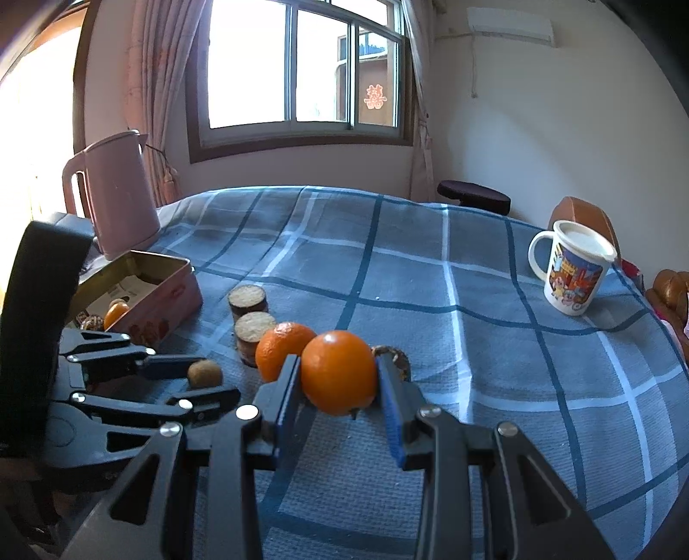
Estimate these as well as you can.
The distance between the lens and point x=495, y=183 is 1927 millimetres.
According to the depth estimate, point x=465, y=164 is 2047 millimetres from the camera.
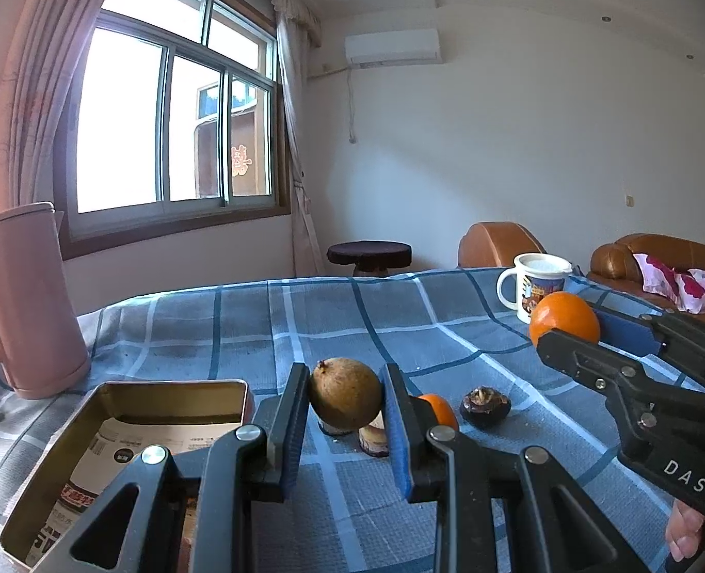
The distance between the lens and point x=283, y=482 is 67 millimetres.
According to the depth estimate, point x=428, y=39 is 1927 millimetres from the camera.
